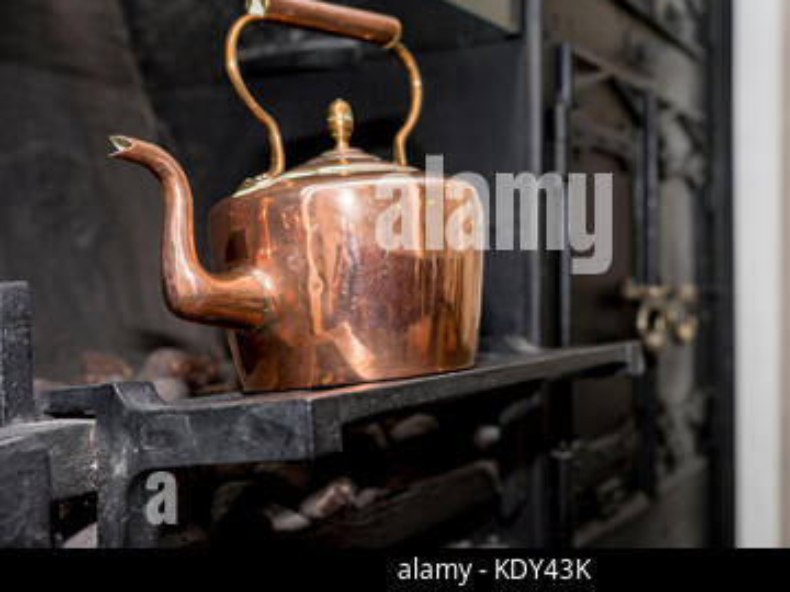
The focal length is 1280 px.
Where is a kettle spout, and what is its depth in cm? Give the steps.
Location: (183, 257)
Opposite edges: (128, 137), (235, 327)
Size in the image = √((235 - 128)² + (327 - 137)²) = 218 px
Real size ≈ 15.6 cm
Distance = focal length · real size / size in the image = 1280 · 15.6 / 218 = 91.6 cm
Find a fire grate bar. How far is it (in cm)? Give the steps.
Location: (275, 422)
Opposite edges: (95, 457), (639, 351)
Size in the image = √((639 - 95)² + (457 - 351)²) = 554 px
Real size ≈ 37.1 cm
Distance = focal length · real size / size in the image = 1280 · 37.1 / 554 = 85.7 cm
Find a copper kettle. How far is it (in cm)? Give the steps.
Location: (325, 244)
Opposite edges: (233, 25), (382, 376)
Size in the image = √((382 - 233)² + (376 - 25)²) = 381 px
Real size ≈ 28.2 cm
Distance = focal length · real size / size in the image = 1280 · 28.2 / 381 = 94.7 cm
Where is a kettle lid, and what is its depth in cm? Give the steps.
Location: (332, 156)
Opposite edges: (238, 191), (411, 167)
Size in the image = √((411 - 238)² + (191 - 167)²) = 175 px
Real size ≈ 13.8 cm
Distance = focal length · real size / size in the image = 1280 · 13.8 / 175 = 100.9 cm
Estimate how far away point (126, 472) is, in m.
0.855
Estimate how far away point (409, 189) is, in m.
0.966
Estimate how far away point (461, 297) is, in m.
1.015
